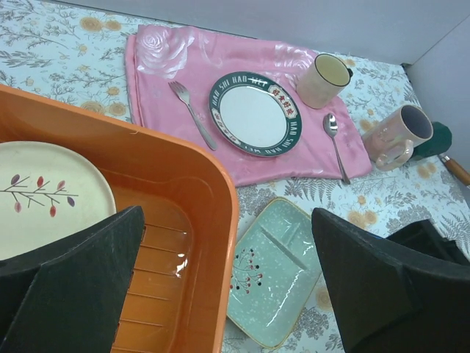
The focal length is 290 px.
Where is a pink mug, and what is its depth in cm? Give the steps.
Pixel: (391, 143)
Edge pixels: (385, 119), (411, 155)
Size in the image = √((411 − 385)² + (155 − 119)²) = 44 px
True size ≈ 9.4 cm
Distance = focal length × true size / size in the image = 290 × 9.4 / 44 = 62.0 cm
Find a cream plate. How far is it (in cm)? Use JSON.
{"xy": [54, 194], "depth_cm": 32.3}
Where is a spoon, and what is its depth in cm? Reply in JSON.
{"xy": [330, 125], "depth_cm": 63.8}
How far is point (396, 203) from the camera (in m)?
0.633
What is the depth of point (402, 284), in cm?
7.2
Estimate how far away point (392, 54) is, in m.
0.844
